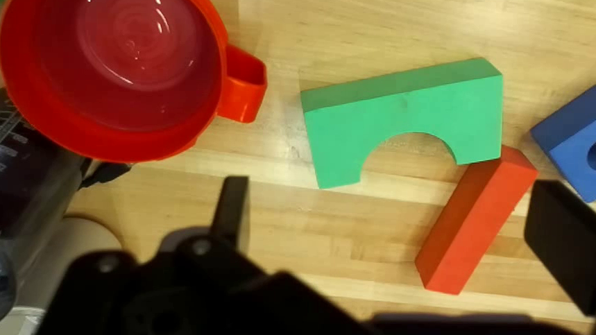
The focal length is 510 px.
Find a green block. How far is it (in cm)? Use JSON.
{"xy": [439, 100], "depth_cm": 38.9}
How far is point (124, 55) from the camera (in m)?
0.38
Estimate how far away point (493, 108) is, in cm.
39.4
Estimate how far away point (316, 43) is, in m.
0.40
